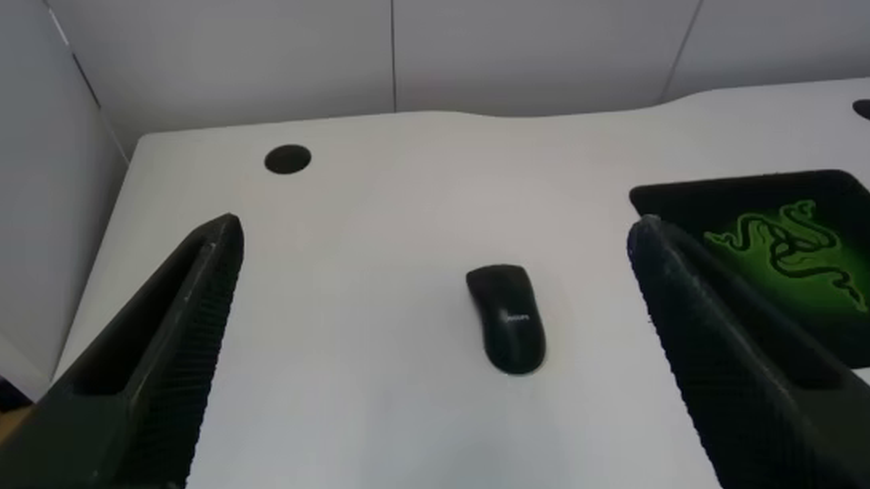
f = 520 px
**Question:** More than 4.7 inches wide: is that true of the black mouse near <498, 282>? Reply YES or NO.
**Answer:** NO.

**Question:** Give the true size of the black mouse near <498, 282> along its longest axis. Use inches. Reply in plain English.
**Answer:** The longest side of the black mouse near <498, 282> is approximately 4.1 inches.

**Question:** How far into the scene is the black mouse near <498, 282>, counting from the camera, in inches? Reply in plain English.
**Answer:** In camera coordinates, the black mouse near <498, 282> has a depth of 18.8 inches.

